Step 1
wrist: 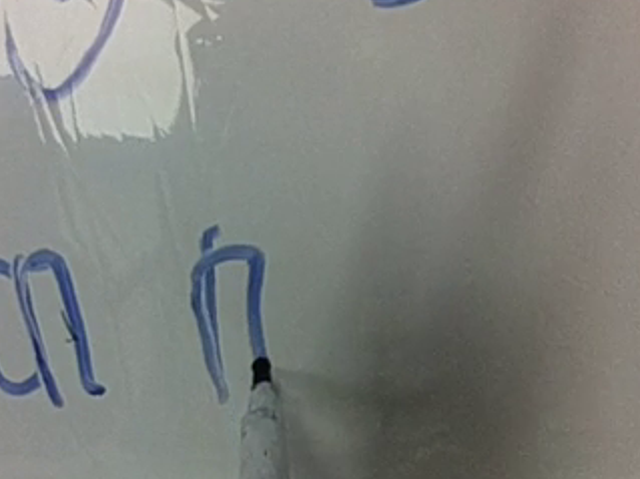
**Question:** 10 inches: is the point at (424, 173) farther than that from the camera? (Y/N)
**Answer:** N.

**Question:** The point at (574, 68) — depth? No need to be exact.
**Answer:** Approximately 4 inches.

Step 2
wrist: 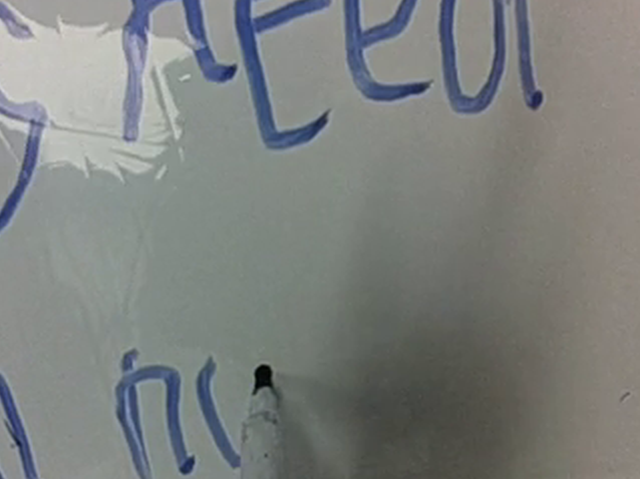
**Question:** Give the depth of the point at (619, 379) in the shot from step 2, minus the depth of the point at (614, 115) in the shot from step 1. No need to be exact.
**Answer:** 1 inch.

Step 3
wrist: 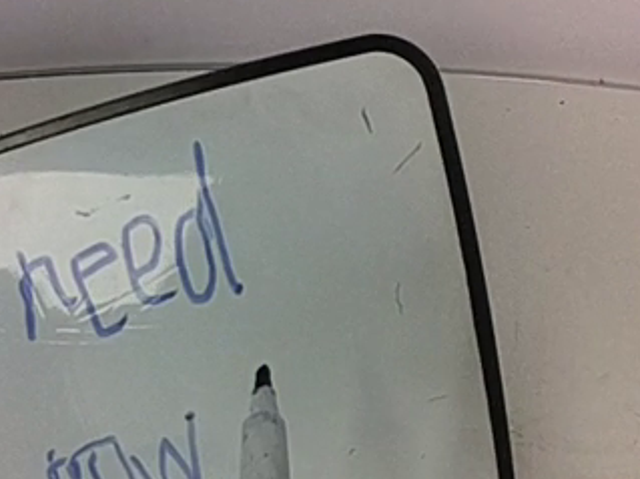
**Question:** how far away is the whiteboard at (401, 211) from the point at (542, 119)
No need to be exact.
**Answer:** Approximately 14 inches.

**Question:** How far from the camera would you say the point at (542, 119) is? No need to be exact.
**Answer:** Approximately 20 inches.

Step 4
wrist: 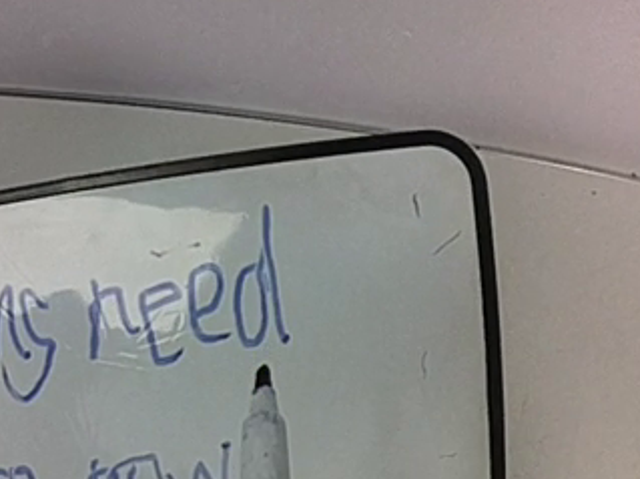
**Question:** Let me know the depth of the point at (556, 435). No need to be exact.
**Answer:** Approximately 15 inches.

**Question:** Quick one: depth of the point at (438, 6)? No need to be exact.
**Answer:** Approximately 24 inches.

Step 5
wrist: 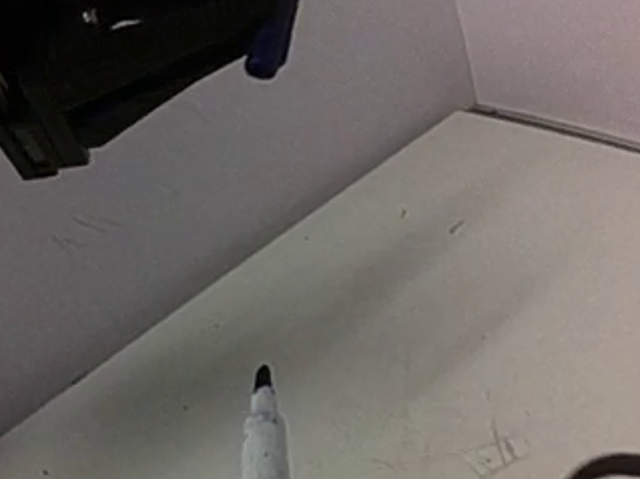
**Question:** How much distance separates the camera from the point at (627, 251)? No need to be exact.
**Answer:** Approximately 21 inches.

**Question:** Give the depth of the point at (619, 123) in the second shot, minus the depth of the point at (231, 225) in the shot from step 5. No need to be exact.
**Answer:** -23 inches.

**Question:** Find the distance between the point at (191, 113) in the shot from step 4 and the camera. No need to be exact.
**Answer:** Approximately 28 inches.

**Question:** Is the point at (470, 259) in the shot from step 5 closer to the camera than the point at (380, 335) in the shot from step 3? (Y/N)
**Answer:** N.

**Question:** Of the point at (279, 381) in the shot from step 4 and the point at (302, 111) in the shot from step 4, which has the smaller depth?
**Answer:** The point at (279, 381) in the shot from step 4.

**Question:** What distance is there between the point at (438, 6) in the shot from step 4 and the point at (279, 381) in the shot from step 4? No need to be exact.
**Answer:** Approximately 18 inches.

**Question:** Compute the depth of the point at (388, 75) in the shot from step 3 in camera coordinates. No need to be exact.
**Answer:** Approximately 8 inches.

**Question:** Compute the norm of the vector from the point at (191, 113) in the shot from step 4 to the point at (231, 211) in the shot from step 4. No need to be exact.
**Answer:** Approximately 20 inches.

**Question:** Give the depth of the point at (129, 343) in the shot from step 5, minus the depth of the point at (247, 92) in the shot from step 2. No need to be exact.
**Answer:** 21 inches.

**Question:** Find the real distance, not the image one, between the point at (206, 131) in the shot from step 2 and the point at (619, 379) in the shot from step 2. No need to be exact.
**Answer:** Approximately 4 inches.

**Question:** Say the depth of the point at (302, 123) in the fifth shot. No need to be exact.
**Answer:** Approximately 29 inches.

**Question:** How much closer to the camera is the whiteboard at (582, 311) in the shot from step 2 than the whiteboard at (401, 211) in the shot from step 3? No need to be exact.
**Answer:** 3 inches.

